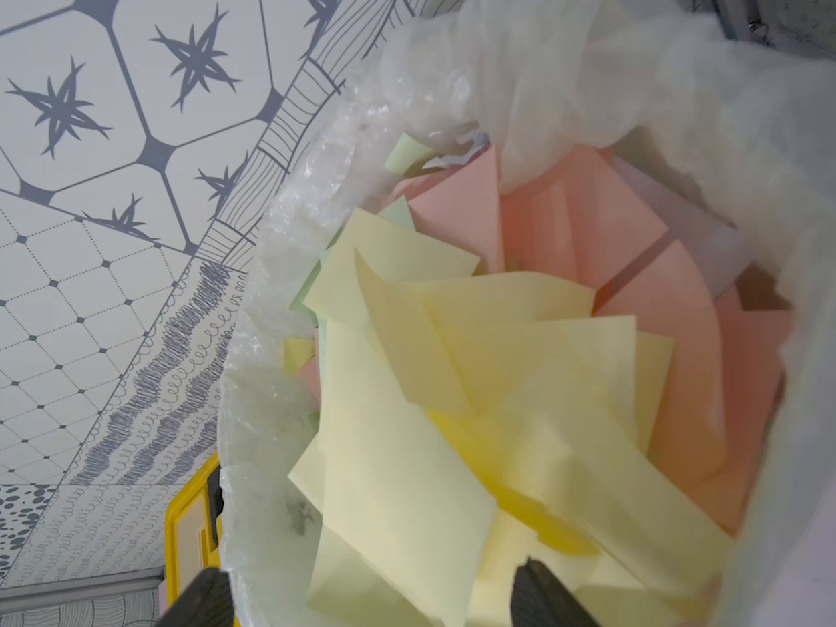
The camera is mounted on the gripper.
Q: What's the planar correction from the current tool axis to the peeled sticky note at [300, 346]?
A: 0.039m left; 0.032m down.
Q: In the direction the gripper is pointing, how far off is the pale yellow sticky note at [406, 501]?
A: 0.029m.
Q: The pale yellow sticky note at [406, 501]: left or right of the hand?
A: Right.
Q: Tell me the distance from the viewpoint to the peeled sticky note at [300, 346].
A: 0.253m.
